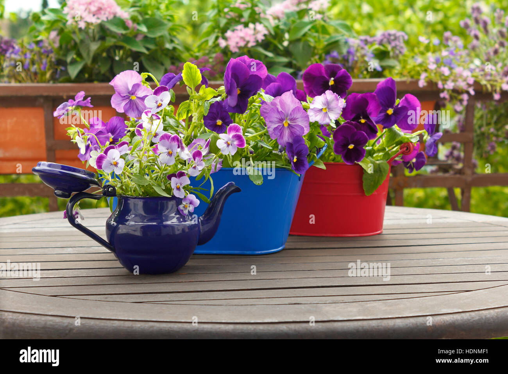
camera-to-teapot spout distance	77.9 cm
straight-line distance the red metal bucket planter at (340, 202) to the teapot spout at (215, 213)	21.0 cm
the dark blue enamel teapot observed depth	72.4 cm
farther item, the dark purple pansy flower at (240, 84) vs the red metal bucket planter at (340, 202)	The red metal bucket planter
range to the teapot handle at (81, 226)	73.3 cm
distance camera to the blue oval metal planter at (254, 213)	82.5 cm
